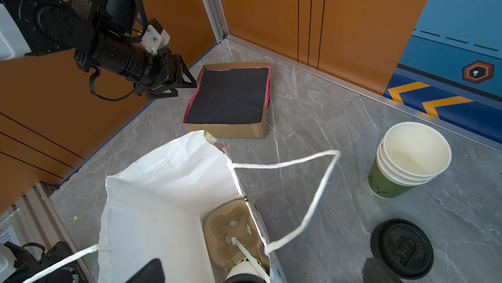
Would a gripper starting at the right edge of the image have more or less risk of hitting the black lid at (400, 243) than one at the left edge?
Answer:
more
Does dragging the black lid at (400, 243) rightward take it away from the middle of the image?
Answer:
yes
